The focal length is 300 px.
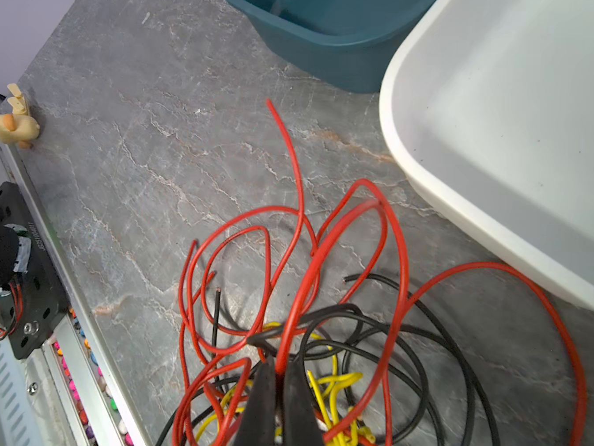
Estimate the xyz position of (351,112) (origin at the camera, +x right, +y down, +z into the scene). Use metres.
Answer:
(0.039, -0.077, 0.220)

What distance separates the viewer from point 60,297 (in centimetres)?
27.2

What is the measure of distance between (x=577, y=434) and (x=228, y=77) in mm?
313

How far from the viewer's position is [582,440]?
15.2 centimetres

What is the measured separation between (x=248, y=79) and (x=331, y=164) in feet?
0.370

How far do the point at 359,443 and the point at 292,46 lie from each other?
0.227 m

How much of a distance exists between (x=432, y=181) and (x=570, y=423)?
0.424 ft

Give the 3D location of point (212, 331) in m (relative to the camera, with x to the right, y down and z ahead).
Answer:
(-0.064, 0.075, 0.220)

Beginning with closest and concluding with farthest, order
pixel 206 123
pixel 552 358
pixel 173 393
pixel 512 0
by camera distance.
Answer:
1. pixel 552 358
2. pixel 512 0
3. pixel 173 393
4. pixel 206 123

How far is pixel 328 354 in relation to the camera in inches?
7.42

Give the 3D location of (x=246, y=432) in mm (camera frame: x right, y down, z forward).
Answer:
(-12, 44, 68)

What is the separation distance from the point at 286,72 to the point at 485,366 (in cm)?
23.2

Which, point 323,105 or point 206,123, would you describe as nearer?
point 323,105

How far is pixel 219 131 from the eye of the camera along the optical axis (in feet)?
0.843

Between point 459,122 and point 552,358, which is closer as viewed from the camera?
point 552,358

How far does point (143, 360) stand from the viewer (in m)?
0.235

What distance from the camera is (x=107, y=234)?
276mm

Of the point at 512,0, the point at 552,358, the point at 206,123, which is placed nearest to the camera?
the point at 552,358

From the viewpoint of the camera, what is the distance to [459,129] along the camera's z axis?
0.190 metres

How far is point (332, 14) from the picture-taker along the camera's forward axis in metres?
0.239

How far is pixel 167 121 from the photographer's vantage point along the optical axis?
28.1 cm

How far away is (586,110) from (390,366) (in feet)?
0.560

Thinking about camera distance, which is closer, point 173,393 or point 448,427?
point 448,427
